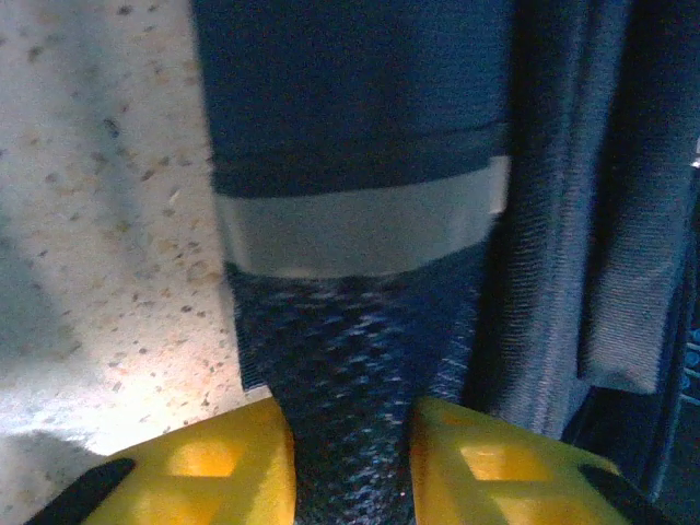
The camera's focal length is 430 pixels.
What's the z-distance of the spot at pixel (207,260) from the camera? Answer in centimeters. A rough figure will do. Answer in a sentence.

In this image, the depth of the spot at pixel (207,260) is roughly 11 centimeters.

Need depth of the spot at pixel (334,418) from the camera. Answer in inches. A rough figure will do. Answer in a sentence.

The camera sees the spot at pixel (334,418) at a depth of 3 inches.

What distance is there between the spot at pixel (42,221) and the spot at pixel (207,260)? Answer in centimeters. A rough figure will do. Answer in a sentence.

From the spot at pixel (42,221) to the spot at pixel (207,260) it is 4 centimeters.

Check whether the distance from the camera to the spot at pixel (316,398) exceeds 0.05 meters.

yes

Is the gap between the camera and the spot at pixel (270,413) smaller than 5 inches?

yes

